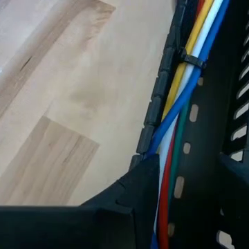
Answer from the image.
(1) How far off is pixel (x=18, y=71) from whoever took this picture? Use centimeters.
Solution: 15.7 centimeters
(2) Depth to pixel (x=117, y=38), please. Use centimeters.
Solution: 16.0 centimeters
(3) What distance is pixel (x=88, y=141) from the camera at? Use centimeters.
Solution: 14.0 centimeters
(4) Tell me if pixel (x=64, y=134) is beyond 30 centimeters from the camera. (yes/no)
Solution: no
